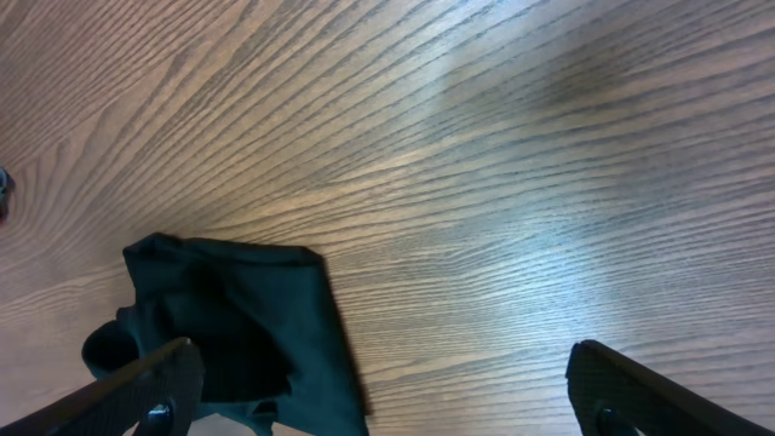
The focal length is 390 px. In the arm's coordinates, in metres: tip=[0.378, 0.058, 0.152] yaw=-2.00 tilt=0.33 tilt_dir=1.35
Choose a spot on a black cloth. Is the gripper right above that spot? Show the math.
Black cloth: at (237, 296)
Going straight down, the gripper lands at: (473, 152)
Offset right in the picture ≈ -0.179 m
Offset up in the picture ≈ -0.141 m
Picture right, in the arm's axes = (cos(yaw), sin(yaw)) = (cos(-2.00), sin(-2.00)) = (-0.416, -0.909)
Picture up, in the arm's axes = (-sin(yaw), cos(yaw)) = (0.909, -0.416)
Move = offset right × picture right + offset up × picture up = -0.179 × (-0.416, -0.909) + (-0.141) × (0.909, -0.416) = (-0.054, 0.221) m
Target = tip + move = (0.378, 0.058) + (-0.054, 0.221) = (0.324, 0.279) m
Distance to move = √((-0.054)² + 0.221²) = 0.228 m
Lined up (within 0.02 m)? 0.228 ≥ 0.02, so no
